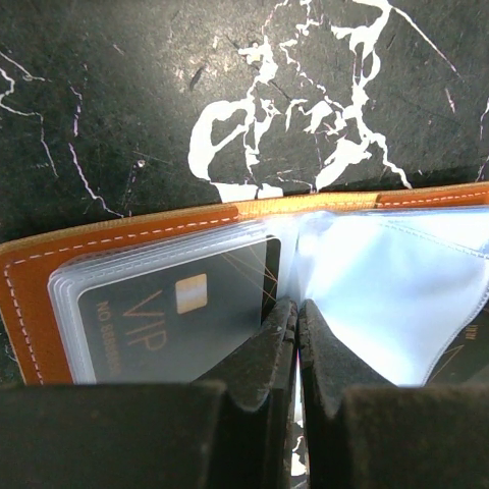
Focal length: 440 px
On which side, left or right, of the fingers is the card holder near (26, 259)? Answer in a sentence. Relative to my fingers, the card holder near (26, 259) is on my left.
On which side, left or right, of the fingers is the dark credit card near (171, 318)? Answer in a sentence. Relative to my fingers, the dark credit card near (171, 318) is on my left.
